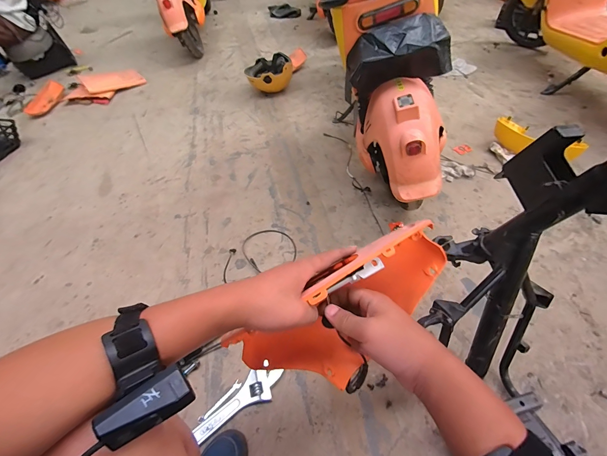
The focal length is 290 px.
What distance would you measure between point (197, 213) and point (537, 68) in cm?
212.1

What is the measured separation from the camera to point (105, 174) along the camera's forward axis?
123.3 cm

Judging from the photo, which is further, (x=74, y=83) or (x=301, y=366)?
(x=74, y=83)

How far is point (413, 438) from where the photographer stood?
0.634 meters

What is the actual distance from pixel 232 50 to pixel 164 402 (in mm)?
2380

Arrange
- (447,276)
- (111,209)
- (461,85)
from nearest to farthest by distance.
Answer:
(447,276) < (111,209) < (461,85)

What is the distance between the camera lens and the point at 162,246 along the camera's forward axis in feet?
3.233

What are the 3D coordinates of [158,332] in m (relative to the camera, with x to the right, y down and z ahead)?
(-0.135, 0.097, 0.270)

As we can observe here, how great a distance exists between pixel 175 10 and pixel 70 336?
2.127 m

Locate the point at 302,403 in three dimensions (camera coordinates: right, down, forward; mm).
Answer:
(-4, 409, 679)

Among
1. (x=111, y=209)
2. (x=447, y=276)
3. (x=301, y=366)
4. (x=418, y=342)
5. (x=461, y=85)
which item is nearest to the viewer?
(x=418, y=342)

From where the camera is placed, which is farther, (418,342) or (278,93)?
(278,93)

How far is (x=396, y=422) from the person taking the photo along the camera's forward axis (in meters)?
0.657

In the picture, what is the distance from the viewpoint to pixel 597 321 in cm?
79.3

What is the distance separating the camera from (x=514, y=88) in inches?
63.90

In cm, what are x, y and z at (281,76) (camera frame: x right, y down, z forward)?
(-12.0, -81.9, 157.6)

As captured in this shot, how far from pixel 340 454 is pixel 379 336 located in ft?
1.656

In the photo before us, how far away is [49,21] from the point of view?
188.5 centimetres

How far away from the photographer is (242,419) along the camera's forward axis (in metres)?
0.661

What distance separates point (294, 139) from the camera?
1.370 m

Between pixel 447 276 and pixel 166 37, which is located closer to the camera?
pixel 447 276

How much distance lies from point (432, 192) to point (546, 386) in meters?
0.533

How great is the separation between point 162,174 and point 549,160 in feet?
4.137
